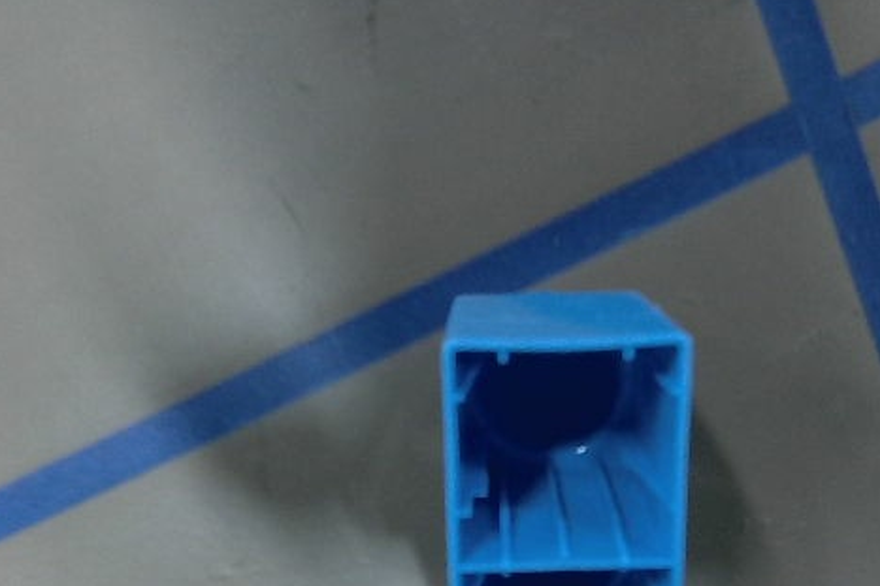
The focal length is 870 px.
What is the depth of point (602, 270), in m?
0.174
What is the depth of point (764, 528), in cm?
19.0
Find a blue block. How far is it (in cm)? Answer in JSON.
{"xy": [568, 387], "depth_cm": 15.7}
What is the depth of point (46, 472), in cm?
17.9
